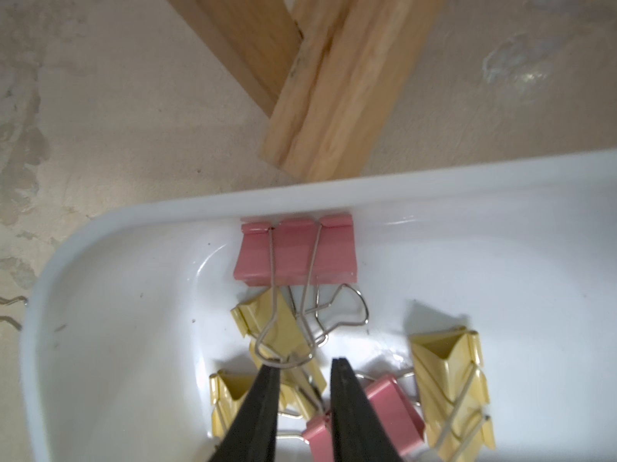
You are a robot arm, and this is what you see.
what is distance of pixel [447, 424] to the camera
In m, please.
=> 0.105 m, roughly.
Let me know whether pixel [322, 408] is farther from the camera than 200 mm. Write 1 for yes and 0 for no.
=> 0
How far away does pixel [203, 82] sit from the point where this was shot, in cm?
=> Pixel [203, 82] sits about 11.8 cm away.
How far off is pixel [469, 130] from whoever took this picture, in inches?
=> That's 4.2 in.
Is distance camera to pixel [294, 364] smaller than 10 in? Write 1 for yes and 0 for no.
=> 1
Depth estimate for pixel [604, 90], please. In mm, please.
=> It's roughly 98 mm from the lens.
